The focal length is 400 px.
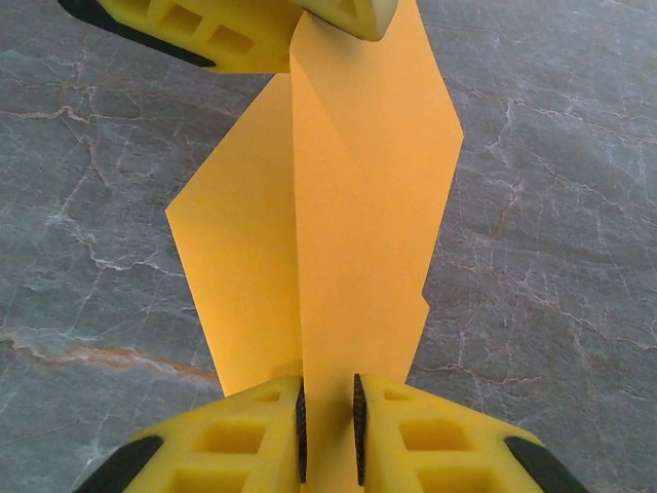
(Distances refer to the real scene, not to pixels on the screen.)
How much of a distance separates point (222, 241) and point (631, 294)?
15.8 cm

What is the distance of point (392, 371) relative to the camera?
0.12m

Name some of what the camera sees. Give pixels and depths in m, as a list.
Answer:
- grey marbled table (554,205): 0.175 m

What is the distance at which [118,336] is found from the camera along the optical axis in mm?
120

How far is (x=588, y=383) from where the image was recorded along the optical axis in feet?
0.44

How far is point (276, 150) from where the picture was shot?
16.3cm

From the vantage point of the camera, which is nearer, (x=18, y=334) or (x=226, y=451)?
(x=226, y=451)

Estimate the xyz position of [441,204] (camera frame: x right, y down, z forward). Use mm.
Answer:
(44, -15, 162)

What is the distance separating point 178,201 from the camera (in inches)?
5.79

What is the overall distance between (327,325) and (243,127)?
109 mm

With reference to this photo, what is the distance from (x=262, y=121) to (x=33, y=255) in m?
0.10

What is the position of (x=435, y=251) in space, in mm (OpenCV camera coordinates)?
(39, 3, 153)

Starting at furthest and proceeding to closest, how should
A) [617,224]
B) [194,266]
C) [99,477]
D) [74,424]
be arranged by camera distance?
[617,224]
[194,266]
[74,424]
[99,477]

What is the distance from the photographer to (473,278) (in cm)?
15.0

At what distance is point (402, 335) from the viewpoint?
125 mm

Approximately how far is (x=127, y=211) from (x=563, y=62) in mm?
251

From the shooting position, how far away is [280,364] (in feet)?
0.39

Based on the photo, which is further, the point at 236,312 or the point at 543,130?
the point at 543,130
